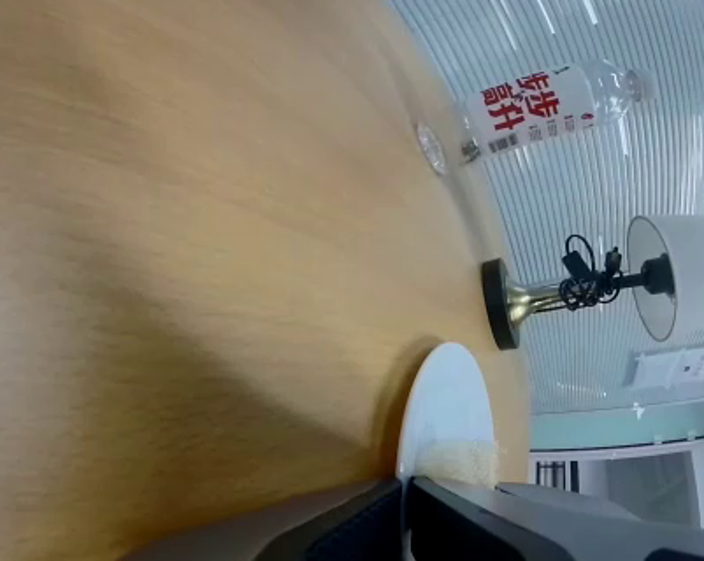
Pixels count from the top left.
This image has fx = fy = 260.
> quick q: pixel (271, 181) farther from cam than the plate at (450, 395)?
nope
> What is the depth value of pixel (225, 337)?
6.8 centimeters
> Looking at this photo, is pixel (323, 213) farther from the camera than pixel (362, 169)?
nope
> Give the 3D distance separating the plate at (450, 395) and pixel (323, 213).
11.8 centimeters
